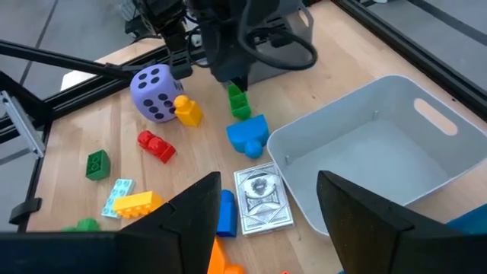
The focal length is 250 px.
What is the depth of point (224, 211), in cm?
31.7
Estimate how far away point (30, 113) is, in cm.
54.9
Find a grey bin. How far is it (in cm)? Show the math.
Location: (396, 80)
Endpoints: (351, 92), (407, 204)
Apparent span = sqrt((407 - 351)^2 + (204 - 92)^2) = 125 px
True span ≈ 15.0 cm
Distance from the camera = focal length * true span / apparent span = 250 * 15.0 / 125 = 30.0 cm
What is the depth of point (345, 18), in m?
0.513
